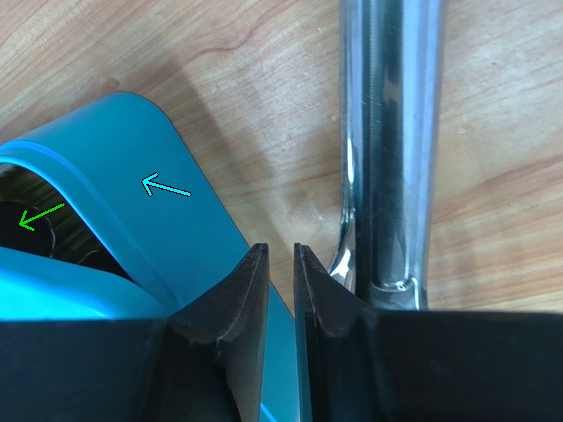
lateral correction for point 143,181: left
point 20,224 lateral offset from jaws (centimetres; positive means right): -10
